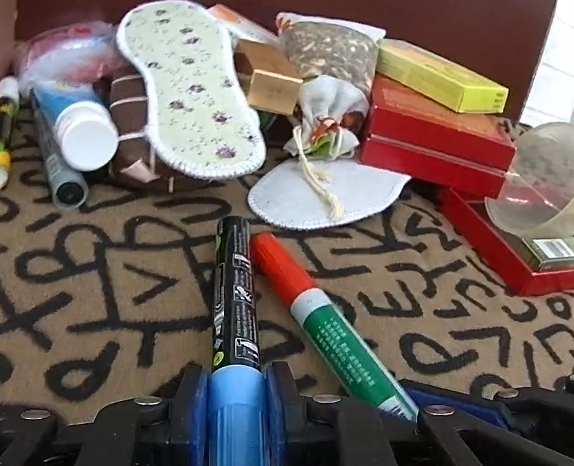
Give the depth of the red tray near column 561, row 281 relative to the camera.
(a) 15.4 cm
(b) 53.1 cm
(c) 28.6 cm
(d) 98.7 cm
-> (c) 28.6 cm
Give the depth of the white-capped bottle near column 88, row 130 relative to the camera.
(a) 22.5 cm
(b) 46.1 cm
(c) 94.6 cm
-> (a) 22.5 cm
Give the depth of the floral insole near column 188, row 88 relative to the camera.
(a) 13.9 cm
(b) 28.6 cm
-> (b) 28.6 cm
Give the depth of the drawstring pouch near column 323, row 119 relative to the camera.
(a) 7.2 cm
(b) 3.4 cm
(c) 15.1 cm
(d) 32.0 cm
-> (d) 32.0 cm
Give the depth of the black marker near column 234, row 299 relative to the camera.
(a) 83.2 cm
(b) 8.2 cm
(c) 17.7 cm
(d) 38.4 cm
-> (c) 17.7 cm
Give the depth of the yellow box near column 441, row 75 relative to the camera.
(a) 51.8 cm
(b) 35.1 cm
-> (b) 35.1 cm
